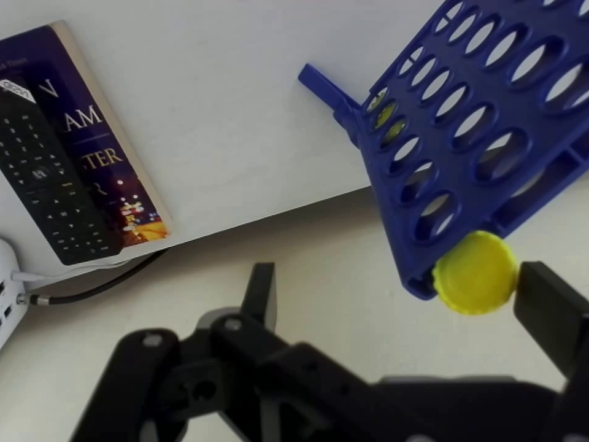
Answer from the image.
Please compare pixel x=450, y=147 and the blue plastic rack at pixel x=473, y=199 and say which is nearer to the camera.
the blue plastic rack at pixel x=473, y=199
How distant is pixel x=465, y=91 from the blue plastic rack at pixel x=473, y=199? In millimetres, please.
80 millimetres
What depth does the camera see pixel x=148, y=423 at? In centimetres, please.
8.5 centimetres
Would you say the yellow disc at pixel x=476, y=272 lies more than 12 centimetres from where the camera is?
yes
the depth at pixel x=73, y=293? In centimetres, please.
48.3 centimetres
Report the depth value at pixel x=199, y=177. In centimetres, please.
42.2 centimetres
